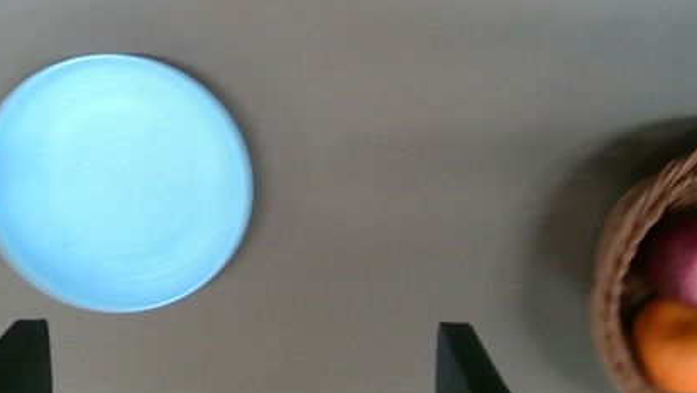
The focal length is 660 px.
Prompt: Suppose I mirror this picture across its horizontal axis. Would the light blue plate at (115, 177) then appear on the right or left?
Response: left

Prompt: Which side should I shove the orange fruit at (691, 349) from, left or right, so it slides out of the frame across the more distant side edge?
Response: right

